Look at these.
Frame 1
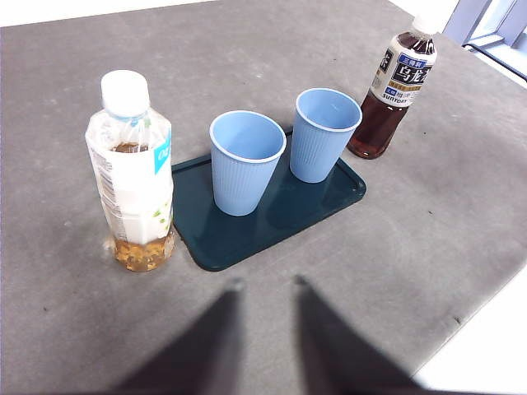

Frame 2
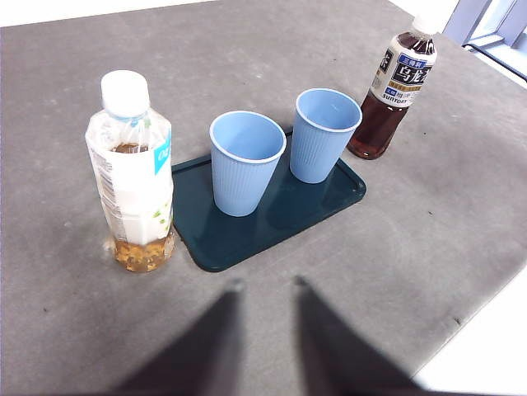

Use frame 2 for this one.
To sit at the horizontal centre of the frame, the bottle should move right.
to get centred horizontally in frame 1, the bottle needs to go right.
